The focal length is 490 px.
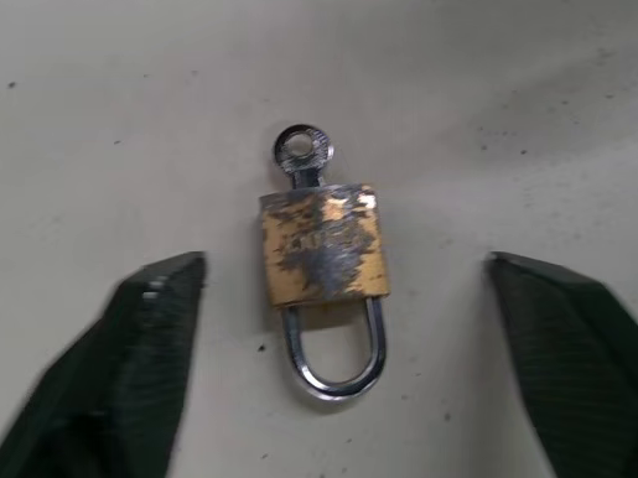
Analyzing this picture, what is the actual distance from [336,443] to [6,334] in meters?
0.073

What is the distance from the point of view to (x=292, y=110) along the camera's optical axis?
0.368ft

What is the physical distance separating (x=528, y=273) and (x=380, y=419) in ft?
0.130

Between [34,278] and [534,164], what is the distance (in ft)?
0.371

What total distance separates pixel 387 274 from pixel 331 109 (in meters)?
0.040

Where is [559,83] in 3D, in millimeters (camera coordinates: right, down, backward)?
(55, -36, -113)

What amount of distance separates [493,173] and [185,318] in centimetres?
7.2

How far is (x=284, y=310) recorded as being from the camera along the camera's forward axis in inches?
3.87

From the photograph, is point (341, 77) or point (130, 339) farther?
point (341, 77)

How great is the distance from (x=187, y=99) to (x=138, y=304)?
5.8 centimetres

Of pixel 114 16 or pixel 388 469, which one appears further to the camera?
pixel 114 16

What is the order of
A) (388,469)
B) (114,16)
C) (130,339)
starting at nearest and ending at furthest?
(130,339) < (388,469) < (114,16)

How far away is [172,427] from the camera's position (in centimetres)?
7.9

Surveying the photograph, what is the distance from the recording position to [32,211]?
10.8cm

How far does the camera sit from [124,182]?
10.9 cm

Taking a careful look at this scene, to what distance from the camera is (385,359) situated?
0.097 m

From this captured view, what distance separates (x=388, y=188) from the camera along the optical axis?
4.22 inches

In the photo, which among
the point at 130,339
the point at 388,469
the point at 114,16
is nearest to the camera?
the point at 130,339

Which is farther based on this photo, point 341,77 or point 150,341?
point 341,77

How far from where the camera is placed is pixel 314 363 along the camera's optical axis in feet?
0.324

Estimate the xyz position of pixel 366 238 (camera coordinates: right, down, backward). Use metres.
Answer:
(0.009, 0.000, -0.097)

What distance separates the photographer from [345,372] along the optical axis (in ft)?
0.322

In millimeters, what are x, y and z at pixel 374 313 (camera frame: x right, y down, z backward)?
(11, 15, -98)
